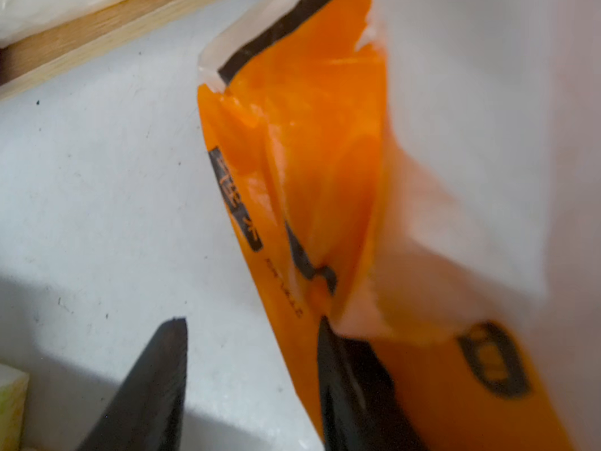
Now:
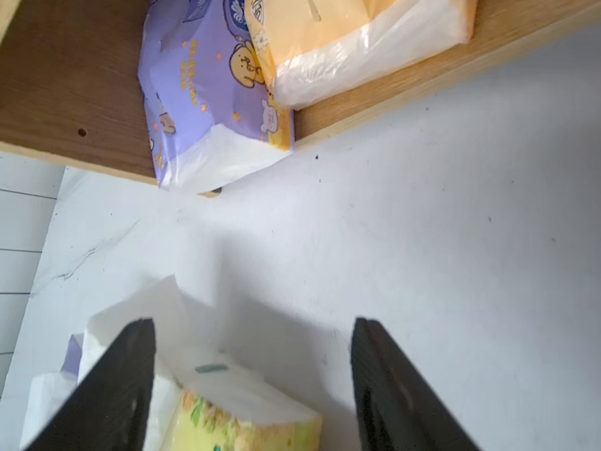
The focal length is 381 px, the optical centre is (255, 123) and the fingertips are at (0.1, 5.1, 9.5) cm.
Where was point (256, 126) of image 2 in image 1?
out of view
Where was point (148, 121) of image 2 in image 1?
out of view
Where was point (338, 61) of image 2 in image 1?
out of view
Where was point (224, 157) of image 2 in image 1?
out of view
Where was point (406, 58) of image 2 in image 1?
out of view
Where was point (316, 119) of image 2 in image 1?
[23, 59]
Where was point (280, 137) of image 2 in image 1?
out of view
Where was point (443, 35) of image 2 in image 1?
out of view
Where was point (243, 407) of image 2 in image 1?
out of view
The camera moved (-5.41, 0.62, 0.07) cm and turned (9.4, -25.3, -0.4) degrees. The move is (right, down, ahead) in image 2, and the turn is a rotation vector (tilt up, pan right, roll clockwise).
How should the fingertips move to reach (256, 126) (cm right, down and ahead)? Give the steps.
Match in image 1: out of view, so can't triangulate
Depth by eye ≈ 19.2 cm
Right of the camera = (x - centre x) * depth / focal length = (256 - 255) * 19.2 / 381 = 0.1 cm
Down from the camera = (y - centre y) * depth / focal length = (126 - 123) * 19.2 / 381 = 0.2 cm
From the fingertips = (right, down, depth) - fingertips = (0.1, 0.2, 19.2) - (0.1, 5.1, 9.5) = (0.0, -4.9, 9.7) cm
Would closing now pinch that exact spot? no
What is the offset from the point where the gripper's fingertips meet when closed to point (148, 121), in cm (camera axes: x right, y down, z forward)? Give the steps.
Match in image 1: out of view, so can't triangulate
Depth by eye ≈ 26.1 cm
Right of the camera = (x - centre x) * depth / focal length = (148 - 255) * 26.1 / 381 = -7.3 cm
Down from the camera = (y - centre y) * depth / focal length = (121 - 123) * 26.1 / 381 = -0.1 cm
From the fingertips = (right, down, depth) - fingertips = (-7.3, -0.1, 26.1) - (0.1, 5.1, 9.5) = (-7.4, -5.2, 16.6) cm
Would closing now pinch that exact spot? no
